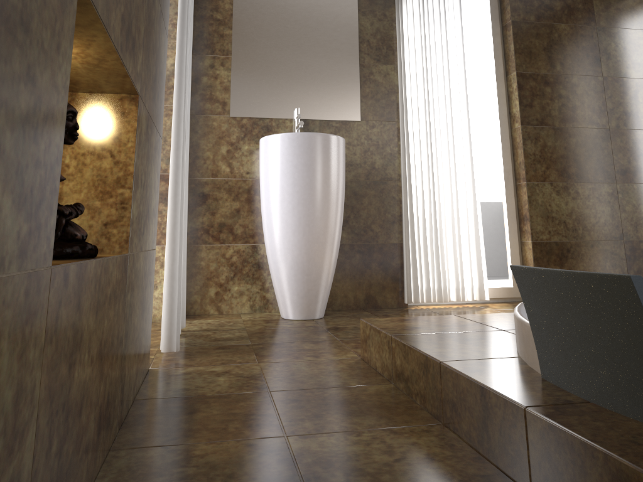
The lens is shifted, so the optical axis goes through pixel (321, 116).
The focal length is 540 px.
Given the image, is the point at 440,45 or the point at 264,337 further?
the point at 440,45

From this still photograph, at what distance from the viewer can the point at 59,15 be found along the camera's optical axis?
0.61m

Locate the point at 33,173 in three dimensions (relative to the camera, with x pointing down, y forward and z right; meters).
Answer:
(0.06, 0.54, -0.29)

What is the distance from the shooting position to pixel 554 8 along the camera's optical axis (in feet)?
12.1

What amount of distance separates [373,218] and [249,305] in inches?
32.8

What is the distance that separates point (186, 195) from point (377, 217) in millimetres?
1200

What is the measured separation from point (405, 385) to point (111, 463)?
72 centimetres

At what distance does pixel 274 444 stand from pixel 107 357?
36 cm

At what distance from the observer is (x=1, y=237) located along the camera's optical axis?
464mm

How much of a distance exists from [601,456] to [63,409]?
681 mm

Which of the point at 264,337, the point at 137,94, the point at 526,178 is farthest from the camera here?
the point at 526,178

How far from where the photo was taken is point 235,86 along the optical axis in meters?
3.13

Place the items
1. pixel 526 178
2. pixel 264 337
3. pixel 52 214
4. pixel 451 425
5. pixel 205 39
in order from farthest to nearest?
pixel 526 178 > pixel 205 39 > pixel 264 337 > pixel 451 425 > pixel 52 214

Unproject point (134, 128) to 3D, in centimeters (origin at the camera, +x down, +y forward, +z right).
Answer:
(3, 123, -43)

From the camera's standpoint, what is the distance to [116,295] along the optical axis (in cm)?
104

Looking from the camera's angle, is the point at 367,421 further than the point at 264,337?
No

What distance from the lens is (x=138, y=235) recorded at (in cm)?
132

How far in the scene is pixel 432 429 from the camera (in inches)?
43.9

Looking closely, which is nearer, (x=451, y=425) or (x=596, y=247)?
(x=451, y=425)

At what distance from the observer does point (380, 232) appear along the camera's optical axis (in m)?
3.11

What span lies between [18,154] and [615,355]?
0.85m

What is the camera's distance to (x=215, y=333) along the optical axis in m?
2.27

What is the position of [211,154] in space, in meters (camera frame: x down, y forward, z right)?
(0.21, 3.02, -0.61)
